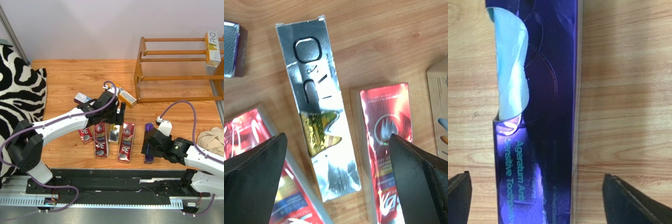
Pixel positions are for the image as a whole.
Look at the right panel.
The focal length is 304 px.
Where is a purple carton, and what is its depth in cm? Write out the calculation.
Pixel: (537, 85)
Endpoints: (493, 128), (574, 128)
Size in pixels = 574 - 493 = 81 px
Physical size: about 3.8 cm
Distance = focal length * physical size / size in pixels = 304 * 3.8 / 81 = 14.3 cm
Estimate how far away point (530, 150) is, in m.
0.14
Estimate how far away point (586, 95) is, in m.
0.18
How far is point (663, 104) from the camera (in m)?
0.17
